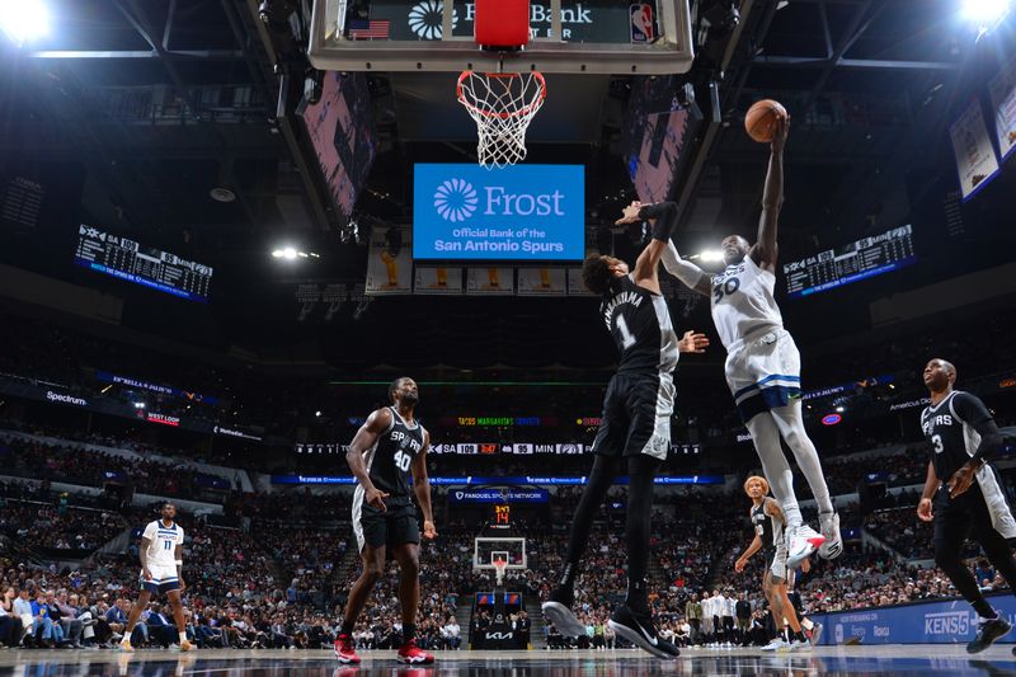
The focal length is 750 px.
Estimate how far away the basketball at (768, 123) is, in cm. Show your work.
Endpoints: (775, 100), (752, 139)
Physical span ≈ 28.2 cm
Span in pixels = √((775 − 752)² + (139 − 100)²) = 45 px
Distance = focal length × physical span / span in pixels = 750 × 28.2 / 45 = 470.0 cm
